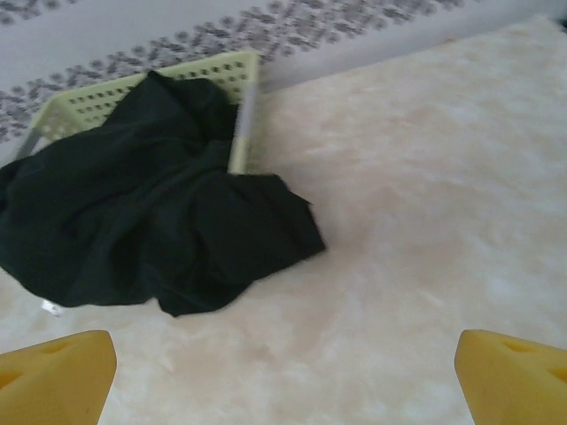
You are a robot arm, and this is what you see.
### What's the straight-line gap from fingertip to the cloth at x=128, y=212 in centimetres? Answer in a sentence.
It's 22.1 cm.

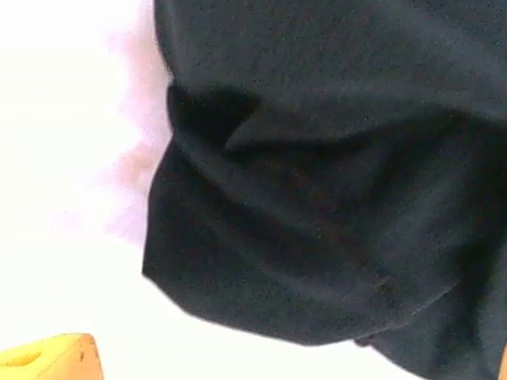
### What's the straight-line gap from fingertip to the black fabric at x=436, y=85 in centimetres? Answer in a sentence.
It's 7.4 cm.

